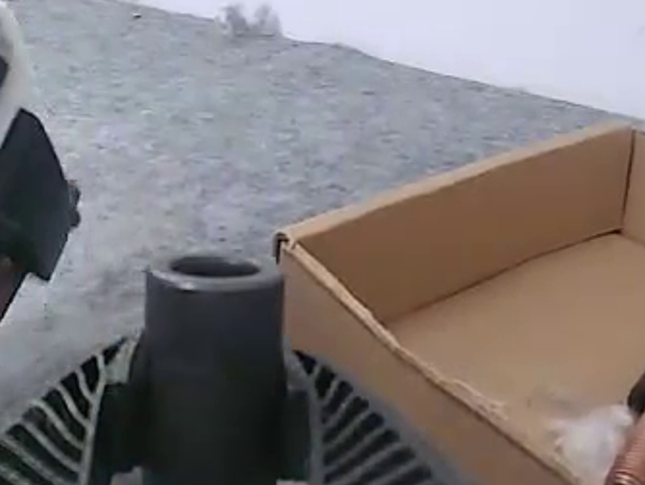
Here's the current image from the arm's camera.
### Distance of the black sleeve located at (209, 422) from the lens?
11.6cm

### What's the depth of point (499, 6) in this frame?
49.4cm

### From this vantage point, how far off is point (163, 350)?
11.6cm

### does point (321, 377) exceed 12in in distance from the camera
No

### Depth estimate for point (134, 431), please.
11.9cm

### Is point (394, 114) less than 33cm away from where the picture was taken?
No

